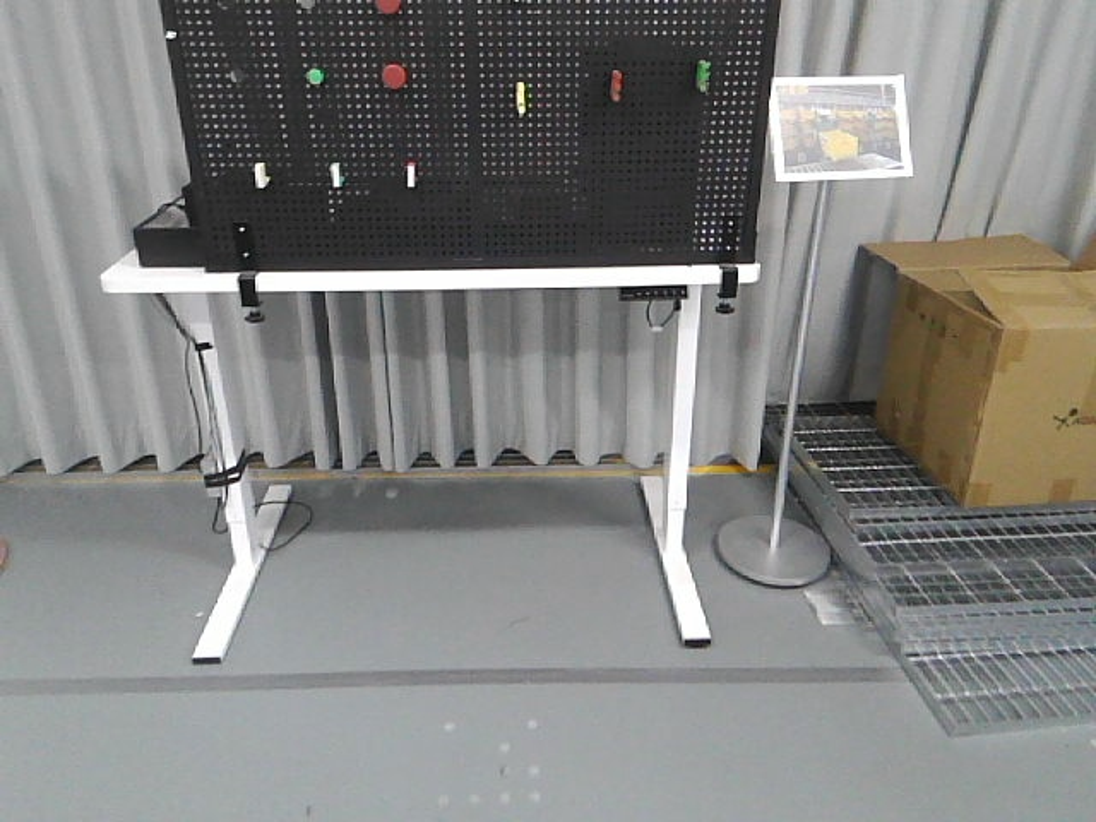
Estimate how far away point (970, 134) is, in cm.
219.4
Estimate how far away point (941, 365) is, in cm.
200.3
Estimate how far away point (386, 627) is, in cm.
194.4
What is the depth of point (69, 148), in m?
2.16
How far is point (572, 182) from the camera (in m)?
1.50
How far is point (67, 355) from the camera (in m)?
2.44
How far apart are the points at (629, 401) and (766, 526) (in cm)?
52.9
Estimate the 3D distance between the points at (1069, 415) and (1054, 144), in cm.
80.0
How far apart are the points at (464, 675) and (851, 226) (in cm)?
159.2
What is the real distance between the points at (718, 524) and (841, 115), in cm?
106.9
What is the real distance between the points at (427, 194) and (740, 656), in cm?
117.6
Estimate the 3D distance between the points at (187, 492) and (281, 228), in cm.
131.9
